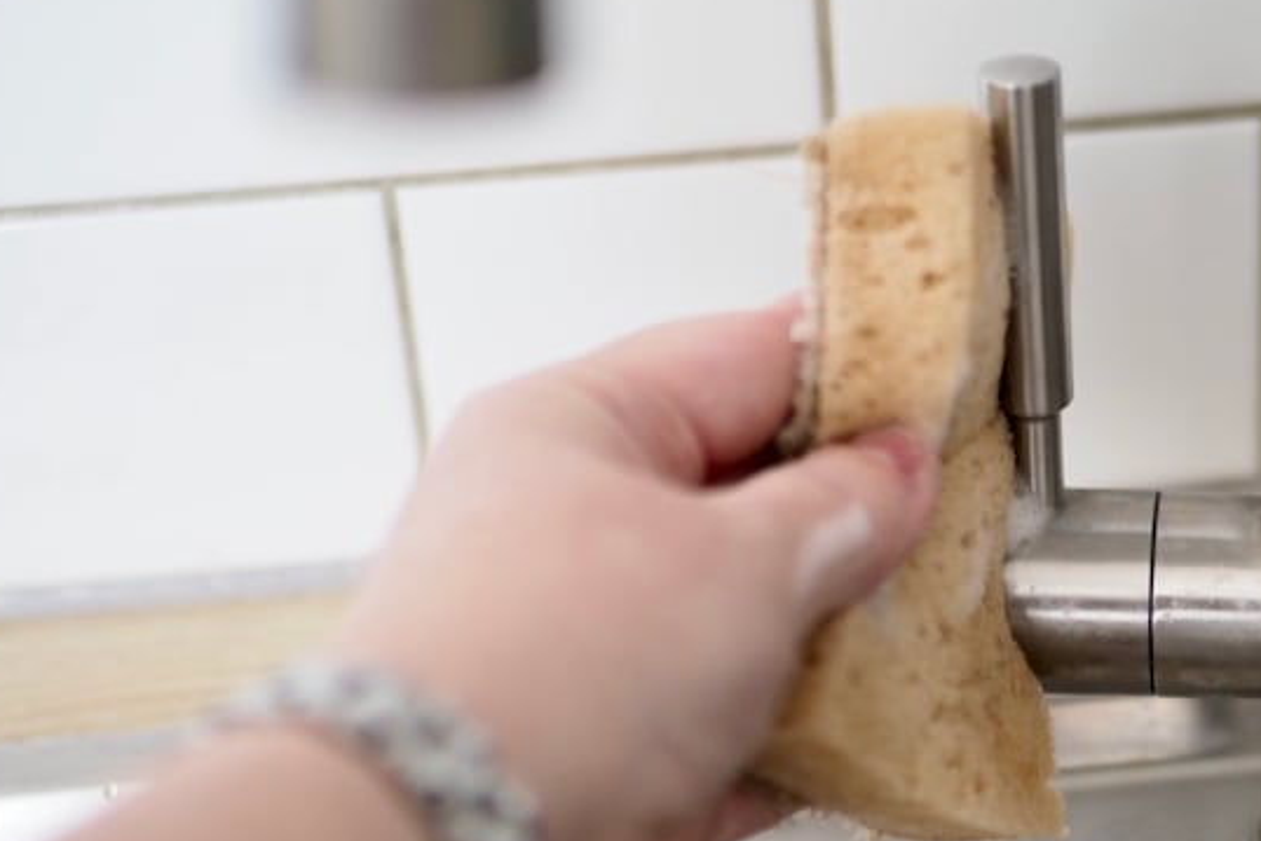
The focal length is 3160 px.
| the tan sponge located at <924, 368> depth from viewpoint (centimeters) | 53 |
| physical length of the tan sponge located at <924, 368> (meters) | 0.12 |
